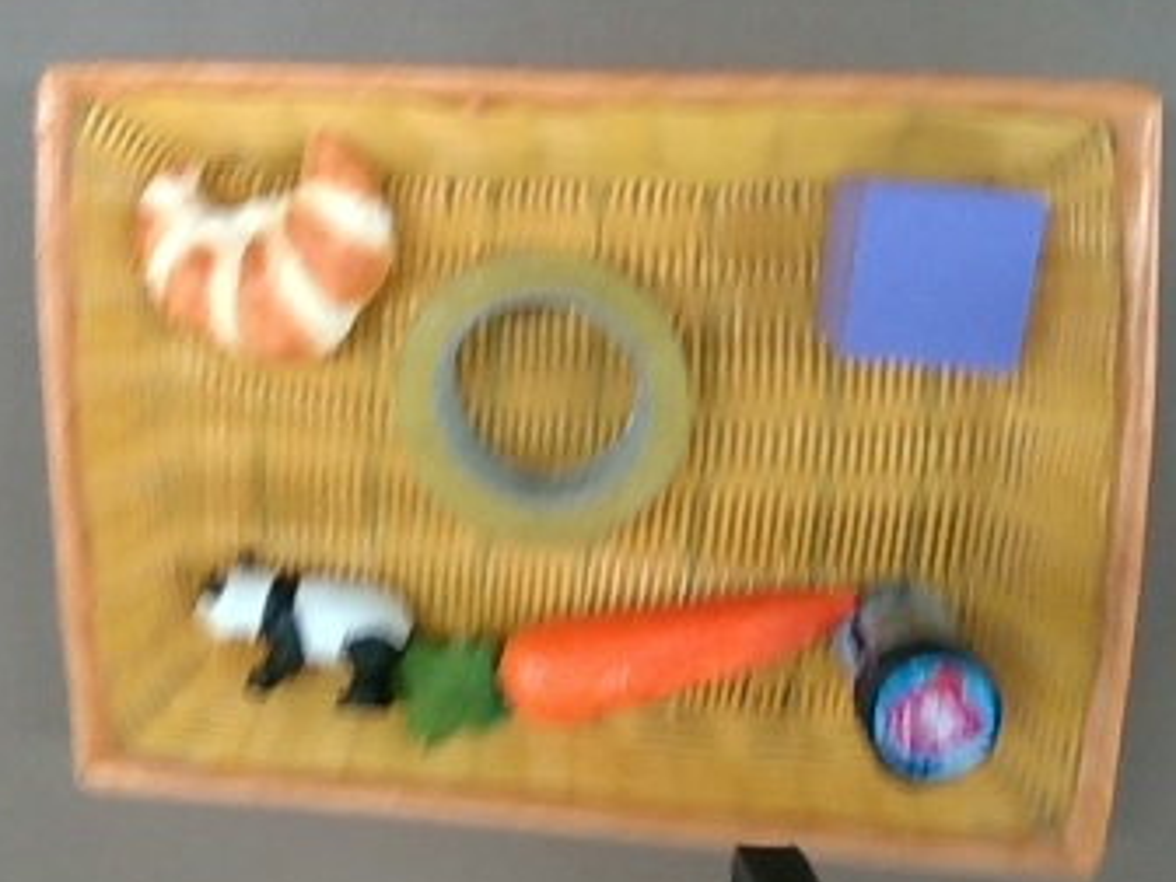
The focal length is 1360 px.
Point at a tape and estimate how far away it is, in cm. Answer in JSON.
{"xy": [519, 502], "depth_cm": 53.5}
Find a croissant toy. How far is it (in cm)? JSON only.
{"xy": [271, 278], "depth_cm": 51.3}
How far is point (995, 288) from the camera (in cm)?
46.3
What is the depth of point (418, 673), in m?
0.556
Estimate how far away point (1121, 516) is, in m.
0.468
